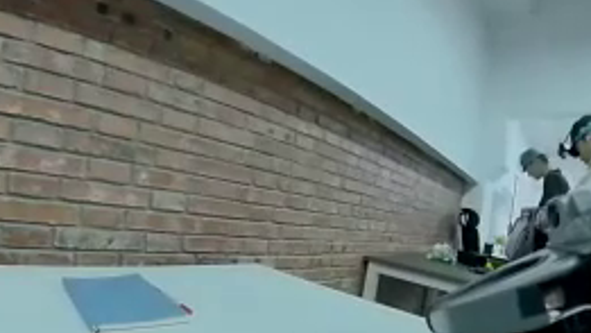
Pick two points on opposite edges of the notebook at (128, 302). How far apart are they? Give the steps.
Physical span ≈ 16.1 cm
Edge pixels: (72, 306), (172, 299)
Apparent span = √((172 - 72)² + (306 - 299)²) = 100 px
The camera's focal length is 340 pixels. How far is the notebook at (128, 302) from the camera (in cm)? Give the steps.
Depth = focal length · physical span / apparent span = 340 · 16.1 / 100 = 54.7 cm
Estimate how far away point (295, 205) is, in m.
1.336
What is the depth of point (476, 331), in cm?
19.1
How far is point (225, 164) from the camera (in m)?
1.088
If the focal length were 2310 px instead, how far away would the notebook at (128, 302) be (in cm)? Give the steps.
Depth = focal length · physical span / apparent span = 2310 · 16.1 / 100 = 371.9 cm
